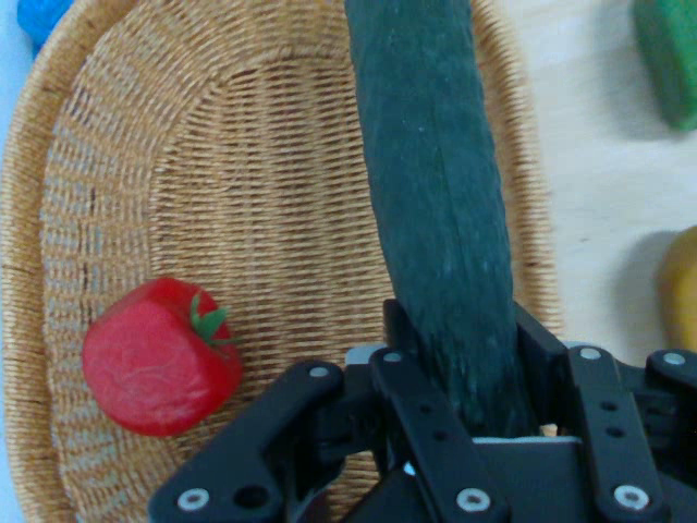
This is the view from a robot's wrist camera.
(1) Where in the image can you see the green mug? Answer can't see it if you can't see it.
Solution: can't see it
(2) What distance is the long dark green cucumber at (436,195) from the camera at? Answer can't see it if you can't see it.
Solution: Approximately 15.9 cm.
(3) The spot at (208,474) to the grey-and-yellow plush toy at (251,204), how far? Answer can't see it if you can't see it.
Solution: can't see it
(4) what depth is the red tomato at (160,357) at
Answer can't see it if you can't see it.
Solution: 30.6 cm from the camera.
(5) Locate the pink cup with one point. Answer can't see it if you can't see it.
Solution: can't see it
